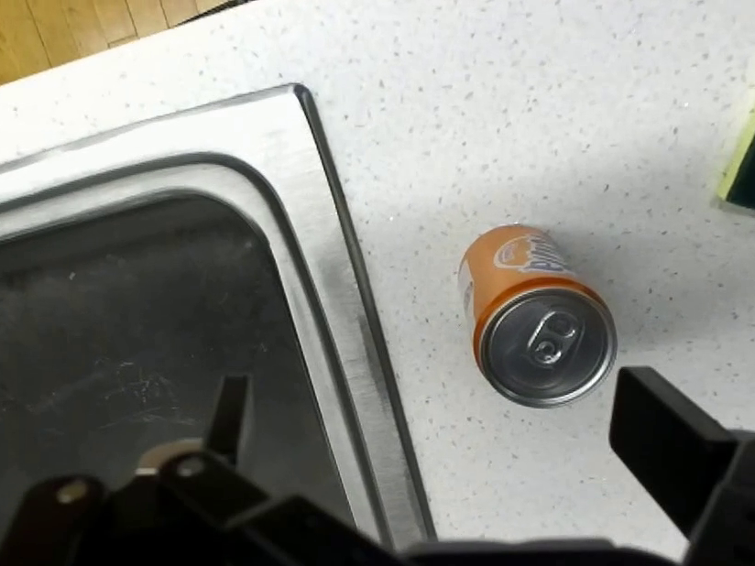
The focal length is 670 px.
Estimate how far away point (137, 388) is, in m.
0.58
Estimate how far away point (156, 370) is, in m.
0.57
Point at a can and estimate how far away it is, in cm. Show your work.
Position in the image: (540, 314)
Endpoints: (476, 362), (578, 277)
Apparent size = √((578 - 476)² + (362 - 277)²) = 133 px
Actual size ≈ 5.3 cm
Distance from the camera = focal length · actual size / apparent size = 670 · 5.3 / 133 = 26.7 cm
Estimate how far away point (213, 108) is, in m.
0.36
